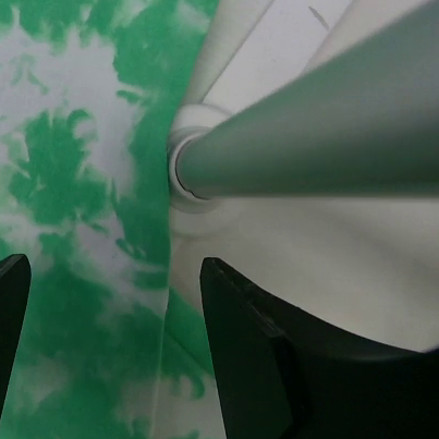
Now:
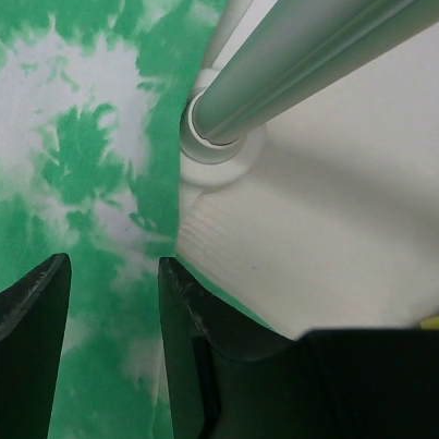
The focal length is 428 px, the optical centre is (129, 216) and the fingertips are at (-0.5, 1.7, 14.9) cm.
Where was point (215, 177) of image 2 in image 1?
[196, 228]
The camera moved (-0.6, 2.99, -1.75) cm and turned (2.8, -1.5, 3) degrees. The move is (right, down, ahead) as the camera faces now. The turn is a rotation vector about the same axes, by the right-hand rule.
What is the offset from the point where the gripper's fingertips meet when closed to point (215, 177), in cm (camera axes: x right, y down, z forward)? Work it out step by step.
Match in image 1: (196, 228)
Lens distortion: small
With the camera's turn undone = (196, 228) rotated by (-2.8, 1.5, -3) degrees = (209, 245)
Disparity in y = 245 - 177 = 68 px
Pixels from centre = 245 - 216 = 29 px
Depth = (focal length · move down - pixels from centre · move ahead) / disparity = (428 · 2.99 - 29 · (-1.75)) / 68 = (1279.72 - (-50.75)) / 68 = 1330.47 / 68 = 19.6 cm
Right of the camera = (x - centre x) · depth / focal length = (215 - 129) · 19.6 / 428 = 3.9 cm
Down from the camera = (y - centre y) · depth / focal length = (177 - 216) · 19.6 / 428 = -1.8 cm
Offset = (right, down, depth) - fingertips = (3.9, -1.8, 19.6) - (-0.5, 1.7, 14.9) = (4.4, -3.5, 4.7) cm
Between the fingers? no
